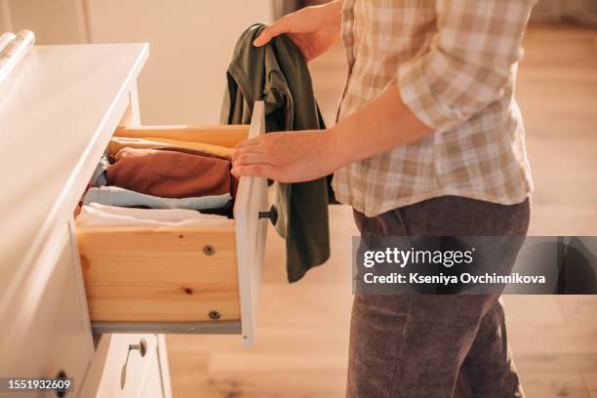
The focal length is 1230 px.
The green fabric garment — depth?
1. 1.32 m 2. 2.63 m
2. 2.63 m
Actual length of the folded white clothing near <146, 217>, please.
1. 0.46 m 2. 0.80 m 3. 0.26 m 4. 1.39 m
3. 0.26 m
Please determine how far apart the folded orange clothing near <171, 173> and the open wooden drawer near <180, 258> are.
1. 0.12 m 2. 0.56 m 3. 0.26 m 4. 1.21 m
3. 0.26 m
